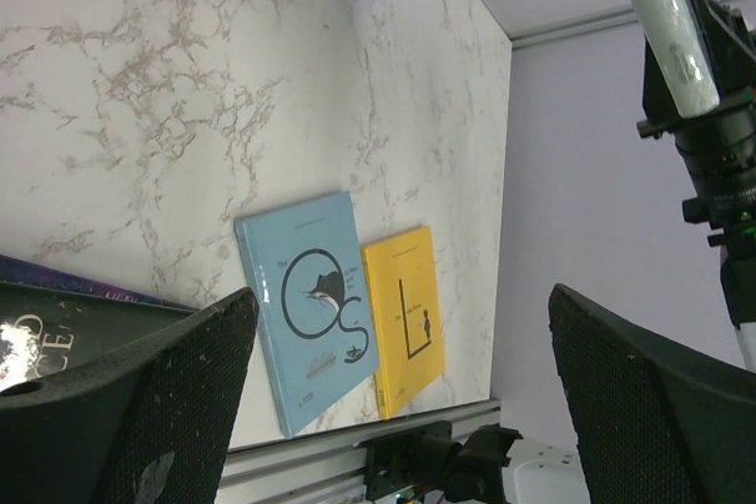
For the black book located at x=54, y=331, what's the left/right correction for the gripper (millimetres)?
205mm to the left
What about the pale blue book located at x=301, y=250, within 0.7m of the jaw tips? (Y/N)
Y
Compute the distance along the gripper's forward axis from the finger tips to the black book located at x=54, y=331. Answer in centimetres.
About 6cm
